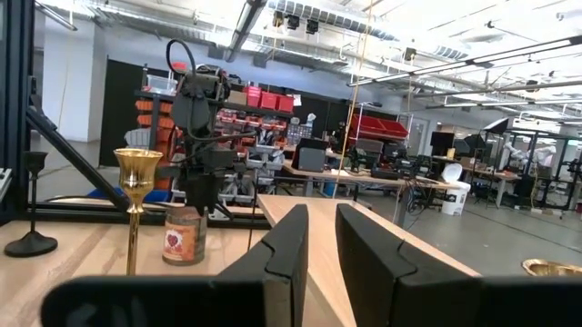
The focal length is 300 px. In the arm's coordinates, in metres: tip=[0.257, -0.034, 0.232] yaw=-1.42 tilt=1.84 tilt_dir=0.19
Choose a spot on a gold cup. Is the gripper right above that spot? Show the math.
Gold cup: at (138, 160)
Going straight down, the gripper lands: below the picture
Offset right in the picture ~ -0.122 m
Offset up in the picture ~ 0.102 m
Picture right, in the arm's axes = (cos(yaw), sin(yaw)) = (cos(-1.42), sin(-1.42)) = (0.150, -0.989)
Picture up, in the arm's axes = (-sin(yaw), cos(yaw)) = (0.989, 0.150)
Move = offset right * picture right + offset up * picture up = -0.122 * (0.150, -0.989) + 0.102 * (0.989, 0.150) = (0.083, 0.136) m
Target = tip + move = (0.257, -0.034) + (0.083, 0.136) = (0.340, 0.102) m
Length of the move = sqrt(0.083**2 + 0.136**2) = 0.159 m
Lined up (within 0.02 m)? 0.159 >= 0.02, so no
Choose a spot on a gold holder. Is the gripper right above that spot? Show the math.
Gold holder: at (538, 267)
Going straight down, the gripper lands: below the picture
Offset right in the picture ~ 0.073 m
Offset up in the picture ~ -0.012 m, ignoring height (the point only appears above the landing spot because of the viewpoint)
Picture right, in the arm's axes = (cos(yaw), sin(yaw)) = (cos(-1.42), sin(-1.42)) = (0.150, -0.989)
Picture up, in the arm's axes = (-sin(yaw), cos(yaw)) = (0.989, 0.150)
Move = offset right * picture right + offset up * picture up = 0.073 * (0.150, -0.989) + (-0.012) * (0.989, 0.150) = (-0.001, -0.074) m
Target = tip + move = (0.257, -0.034) + (-0.001, -0.074) = (0.256, -0.108) m
Length of the move = sqrt((-0.001)**2 + (-0.074)**2) = 0.074 m
Lined up (within 0.02 m)? 0.074 >= 0.02, so no
